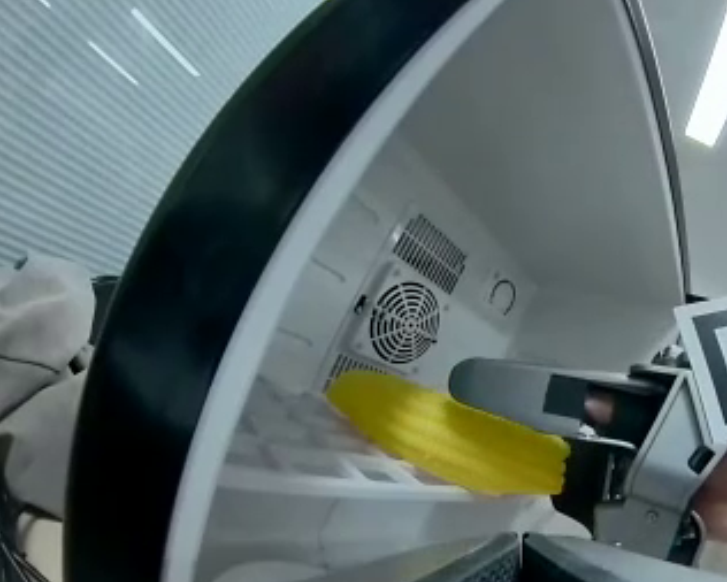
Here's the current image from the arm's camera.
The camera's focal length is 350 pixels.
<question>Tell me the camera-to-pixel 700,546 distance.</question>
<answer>7.8 centimetres</answer>
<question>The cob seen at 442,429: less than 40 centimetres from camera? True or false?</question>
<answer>true</answer>
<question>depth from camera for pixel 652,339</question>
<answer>28.3 centimetres</answer>
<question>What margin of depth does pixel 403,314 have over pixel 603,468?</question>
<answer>19.4 centimetres</answer>
